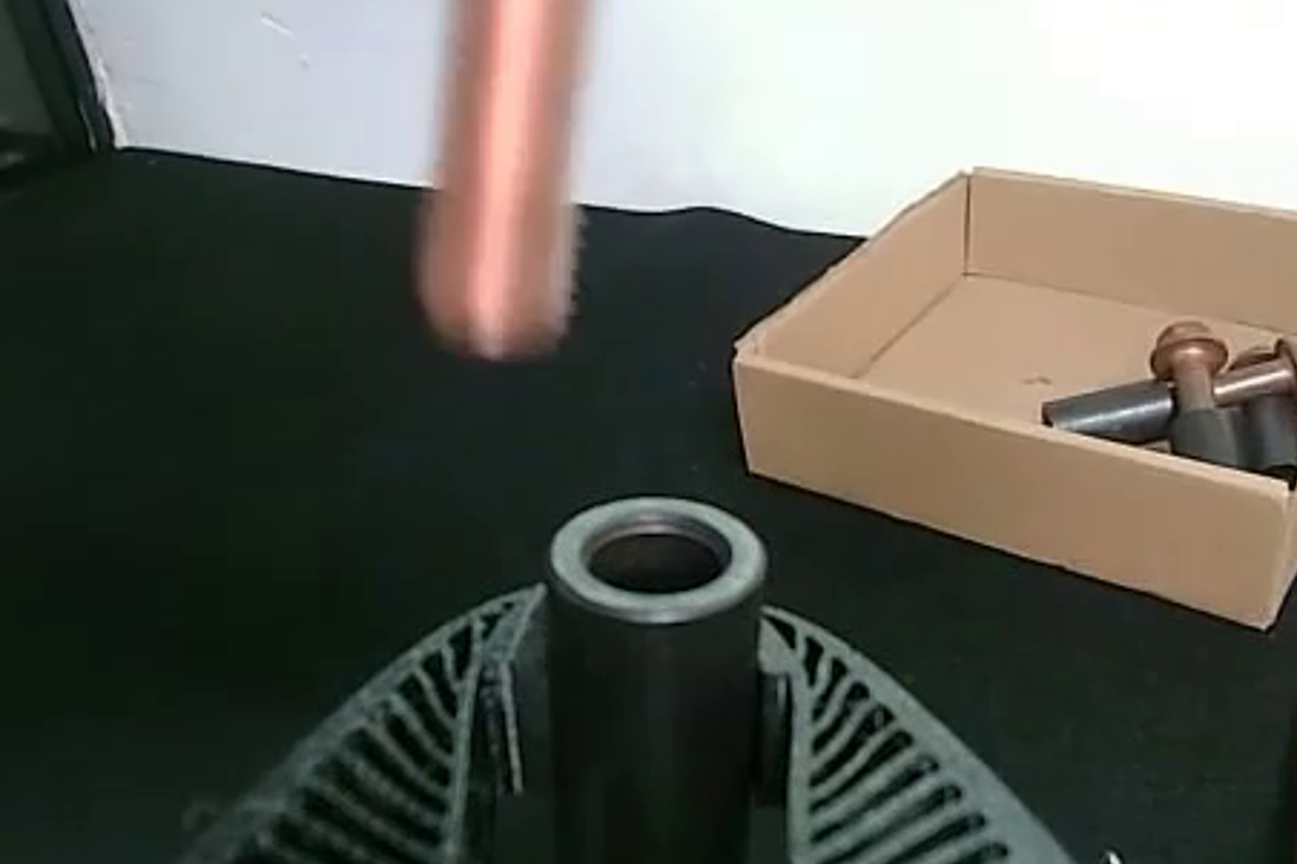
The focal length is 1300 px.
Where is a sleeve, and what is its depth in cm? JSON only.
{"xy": [652, 759], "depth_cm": 11.9}
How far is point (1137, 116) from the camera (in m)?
0.452
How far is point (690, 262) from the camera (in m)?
0.512
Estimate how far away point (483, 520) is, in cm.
37.6
